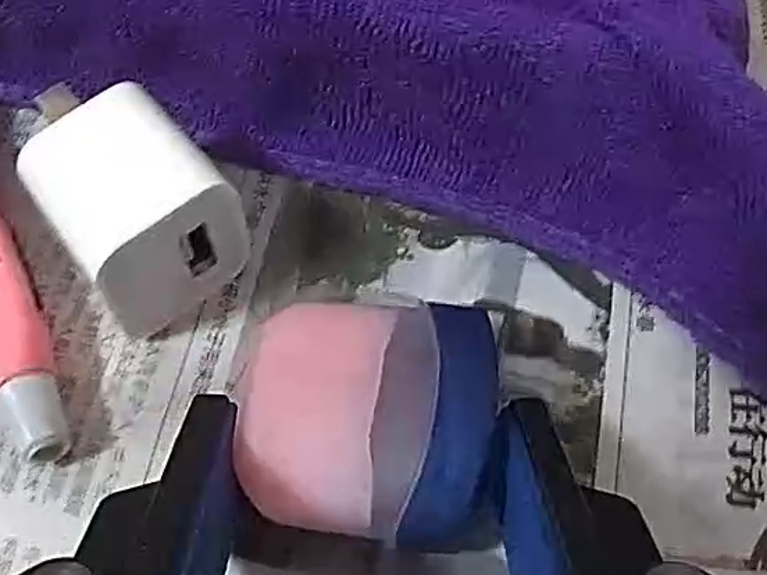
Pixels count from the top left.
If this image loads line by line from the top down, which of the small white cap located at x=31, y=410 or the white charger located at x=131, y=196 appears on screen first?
The white charger
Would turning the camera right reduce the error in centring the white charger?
No
